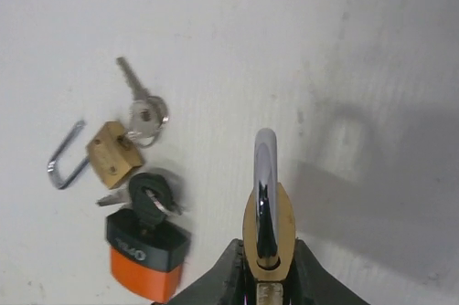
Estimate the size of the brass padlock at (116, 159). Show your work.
True size ~ 3.0 cm
Opposite edges: (98, 132), (127, 175)
Size in the image = sqrt((127 - 98)**2 + (175 - 132)**2) = 52 px
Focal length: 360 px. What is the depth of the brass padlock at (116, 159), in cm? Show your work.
Depth = focal length * true size / size in the image = 360 * 3.0 / 52 = 20.8 cm
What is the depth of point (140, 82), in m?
0.187
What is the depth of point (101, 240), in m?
0.237
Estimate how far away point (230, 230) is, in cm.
18.6
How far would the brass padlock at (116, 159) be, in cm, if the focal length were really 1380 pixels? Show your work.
Depth = focal length * true size / size in the image = 1380 * 3.0 / 52 = 79.6 cm
